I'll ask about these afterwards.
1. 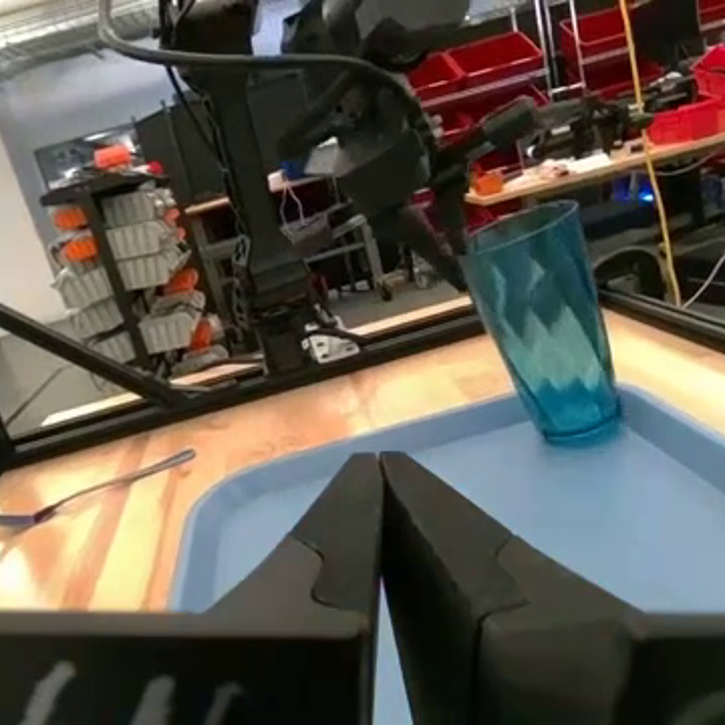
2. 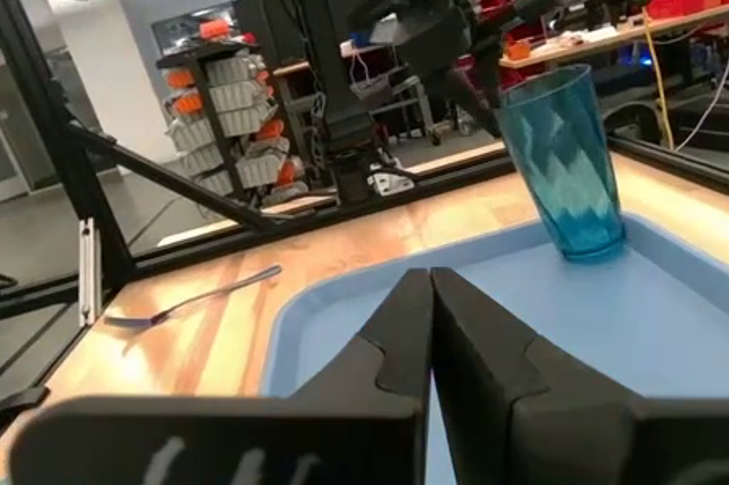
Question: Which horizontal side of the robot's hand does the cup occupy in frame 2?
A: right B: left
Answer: A

